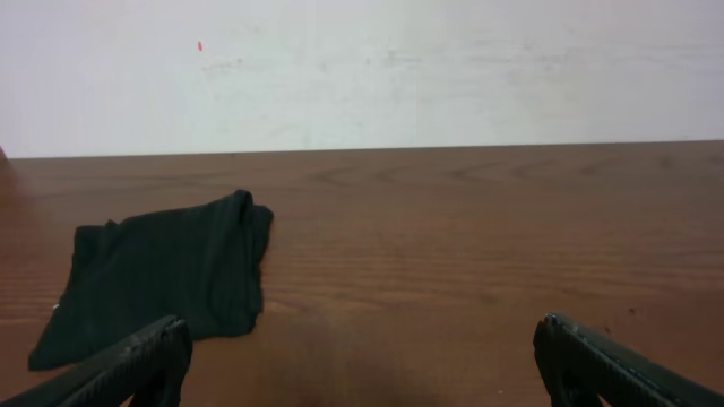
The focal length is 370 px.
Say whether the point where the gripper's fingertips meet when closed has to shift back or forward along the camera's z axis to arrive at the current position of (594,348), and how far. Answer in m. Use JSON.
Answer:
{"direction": "back", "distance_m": 0.021}

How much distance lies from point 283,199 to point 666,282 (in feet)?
1.379

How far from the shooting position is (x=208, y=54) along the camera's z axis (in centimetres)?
52.2

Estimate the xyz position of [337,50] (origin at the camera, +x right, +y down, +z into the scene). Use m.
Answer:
(-0.040, -0.220, 0.524)

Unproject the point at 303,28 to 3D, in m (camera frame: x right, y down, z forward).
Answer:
(-0.086, -0.244, 0.509)

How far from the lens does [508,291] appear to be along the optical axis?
33.5 centimetres

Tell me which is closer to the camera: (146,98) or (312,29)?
(312,29)

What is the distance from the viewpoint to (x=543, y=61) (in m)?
0.542

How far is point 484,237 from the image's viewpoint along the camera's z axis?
40.5 cm

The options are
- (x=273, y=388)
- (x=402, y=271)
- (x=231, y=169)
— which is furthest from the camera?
(x=231, y=169)

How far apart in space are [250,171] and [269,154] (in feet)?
0.208

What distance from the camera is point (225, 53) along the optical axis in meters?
0.522

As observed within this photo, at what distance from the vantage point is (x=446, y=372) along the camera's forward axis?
0.266 metres

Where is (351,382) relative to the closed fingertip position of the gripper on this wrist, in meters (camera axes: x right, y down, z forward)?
(-0.009, 0.093, 0.165)

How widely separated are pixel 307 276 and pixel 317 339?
0.075 metres

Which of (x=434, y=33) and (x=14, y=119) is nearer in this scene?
(x=434, y=33)

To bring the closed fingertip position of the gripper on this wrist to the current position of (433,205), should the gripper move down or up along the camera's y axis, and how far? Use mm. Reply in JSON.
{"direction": "up", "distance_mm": 32}

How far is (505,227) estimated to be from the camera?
1.375ft

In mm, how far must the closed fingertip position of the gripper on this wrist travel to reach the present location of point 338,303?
236

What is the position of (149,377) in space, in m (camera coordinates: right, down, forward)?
(-0.047, 0.037, 0.078)

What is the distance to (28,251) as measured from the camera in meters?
0.387

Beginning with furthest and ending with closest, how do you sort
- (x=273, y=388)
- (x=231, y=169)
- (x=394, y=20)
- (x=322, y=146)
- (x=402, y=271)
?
(x=322, y=146)
(x=231, y=169)
(x=394, y=20)
(x=402, y=271)
(x=273, y=388)

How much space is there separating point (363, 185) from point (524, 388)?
0.315 metres

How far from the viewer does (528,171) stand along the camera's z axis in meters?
0.542

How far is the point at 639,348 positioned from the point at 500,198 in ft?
0.760

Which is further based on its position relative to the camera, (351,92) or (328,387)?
(351,92)

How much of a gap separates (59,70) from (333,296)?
539mm
